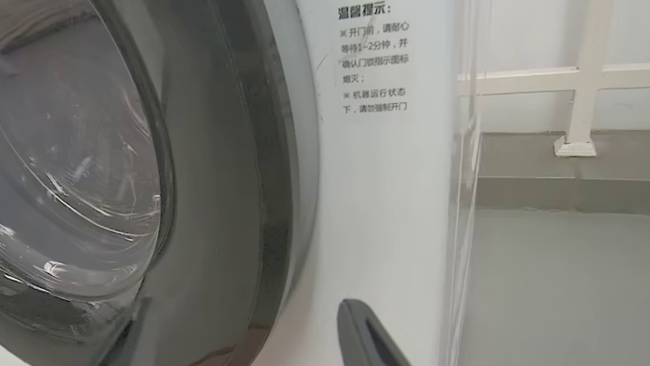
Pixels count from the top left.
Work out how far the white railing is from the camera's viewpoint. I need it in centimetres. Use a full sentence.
From the viewpoint of this photo, the white railing is 99.9 centimetres away.
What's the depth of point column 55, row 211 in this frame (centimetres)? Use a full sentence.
Point column 55, row 211 has a depth from the camera of 40.7 centimetres.
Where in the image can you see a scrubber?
There isn't a scrubber in this view.
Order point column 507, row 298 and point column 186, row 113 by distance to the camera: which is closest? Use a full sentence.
Point column 507, row 298 and point column 186, row 113 differ in depth, and the closer of them is point column 186, row 113.
